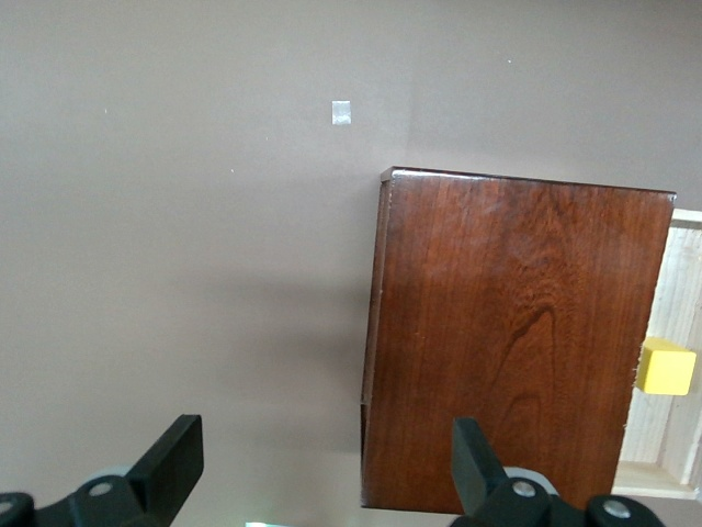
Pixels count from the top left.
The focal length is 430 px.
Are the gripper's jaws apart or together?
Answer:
Apart
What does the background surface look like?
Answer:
Plain, smooth and grey
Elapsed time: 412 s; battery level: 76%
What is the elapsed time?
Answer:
412 s
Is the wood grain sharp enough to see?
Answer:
Yes, clearly visible
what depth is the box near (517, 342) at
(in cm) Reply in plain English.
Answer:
The image puts the box near (517, 342) at a depth of 40.0 centimetres.
